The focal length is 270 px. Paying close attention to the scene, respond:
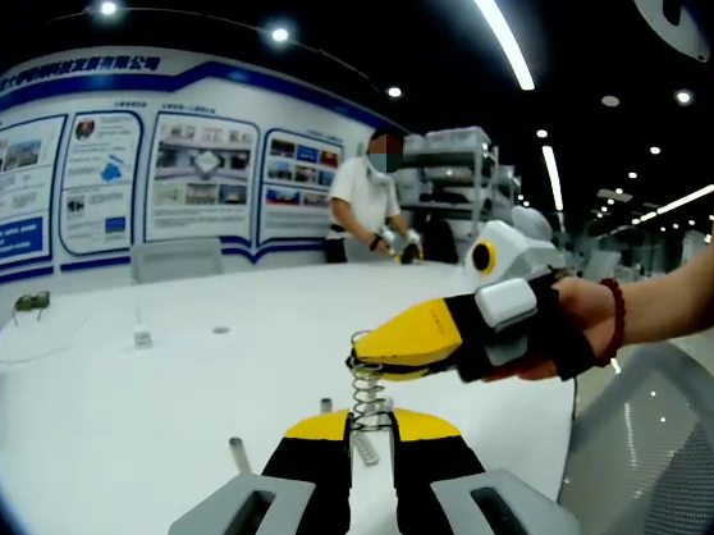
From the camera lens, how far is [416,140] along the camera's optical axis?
2634 mm

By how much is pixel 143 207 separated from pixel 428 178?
3.58 m

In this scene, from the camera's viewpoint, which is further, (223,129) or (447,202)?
(447,202)

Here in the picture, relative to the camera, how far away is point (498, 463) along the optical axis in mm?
195

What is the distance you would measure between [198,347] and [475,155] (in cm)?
251.3

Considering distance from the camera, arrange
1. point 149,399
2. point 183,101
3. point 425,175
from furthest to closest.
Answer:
point 425,175
point 183,101
point 149,399

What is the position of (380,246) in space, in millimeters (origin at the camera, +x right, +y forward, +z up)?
(135, 1546, 121)

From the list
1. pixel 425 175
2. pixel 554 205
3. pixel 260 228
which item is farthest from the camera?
pixel 554 205

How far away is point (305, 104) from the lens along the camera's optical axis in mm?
2383

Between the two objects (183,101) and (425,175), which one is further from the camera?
(425,175)

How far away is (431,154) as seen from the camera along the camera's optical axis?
2.49 meters

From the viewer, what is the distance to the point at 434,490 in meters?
0.05

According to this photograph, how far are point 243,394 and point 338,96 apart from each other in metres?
3.15

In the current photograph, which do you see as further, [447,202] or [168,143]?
[447,202]

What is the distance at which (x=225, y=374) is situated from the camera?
34.7 centimetres

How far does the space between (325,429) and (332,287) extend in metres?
0.87

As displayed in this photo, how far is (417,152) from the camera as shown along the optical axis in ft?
8.45

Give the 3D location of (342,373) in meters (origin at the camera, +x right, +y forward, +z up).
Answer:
(-0.023, 0.391, -0.160)

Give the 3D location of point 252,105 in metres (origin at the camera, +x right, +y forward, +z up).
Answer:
(-0.941, 2.002, 1.467)

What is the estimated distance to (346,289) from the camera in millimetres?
929

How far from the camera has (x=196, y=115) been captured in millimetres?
1667

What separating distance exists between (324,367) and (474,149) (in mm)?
2426

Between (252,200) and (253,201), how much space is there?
0.056ft
